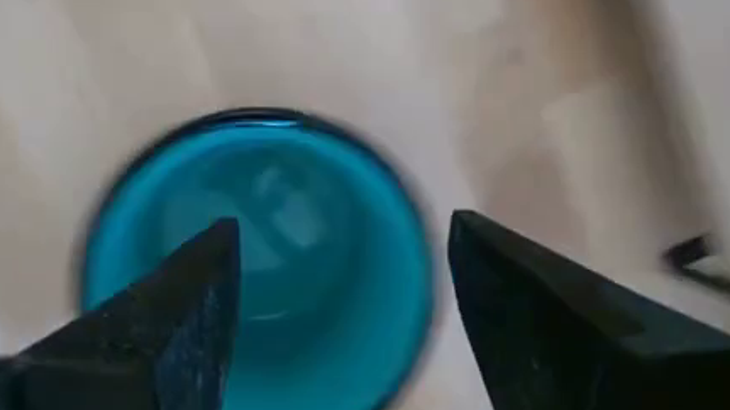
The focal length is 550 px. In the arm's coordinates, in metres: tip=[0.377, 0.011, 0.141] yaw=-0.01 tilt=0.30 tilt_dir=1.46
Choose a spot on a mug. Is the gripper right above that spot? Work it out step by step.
Mug: at (256, 273)
Where the gripper would land: (306, 182)
Gap right in the picture ≈ -0.022 m
Gap up in the picture ≈ -0.041 m
Picture right, in the arm's axes = (cos(yaw), sin(yaw)) = (cos(-0.01), sin(-0.01)) = (1.000, -0.010)
Picture up, in the arm's axes = (-sin(yaw), cos(yaw)) = (0.010, 1.000)
Move = gap right × picture right + gap up × picture up = -0.022 × (1.000, -0.010) + (-0.041) × (0.010, 1.000) = (-0.022, -0.041) m
Goal = tip + move = (0.377, 0.011) + (-0.022, -0.041) = (0.355, -0.030) m
Distance to move = √((-0.022)² + (-0.041)²) = 0.047 m
Lined up (within 0.02 m)? 0.047 ≥ 0.02, so no
